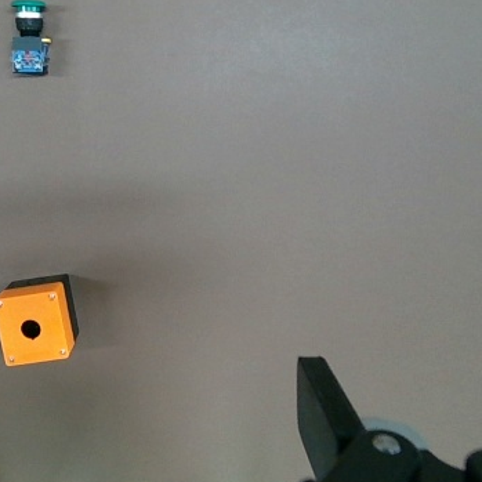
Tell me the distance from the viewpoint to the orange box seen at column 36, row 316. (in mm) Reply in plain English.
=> Somewhere near 578 millimeters.
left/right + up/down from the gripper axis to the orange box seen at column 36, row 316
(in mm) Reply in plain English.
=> To center the orange box seen at column 36, row 316 on the tool axis, the gripper moves 136 millimeters left and 143 millimeters down.
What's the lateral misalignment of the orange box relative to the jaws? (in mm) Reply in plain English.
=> 136 millimeters left to line up with the orange box.
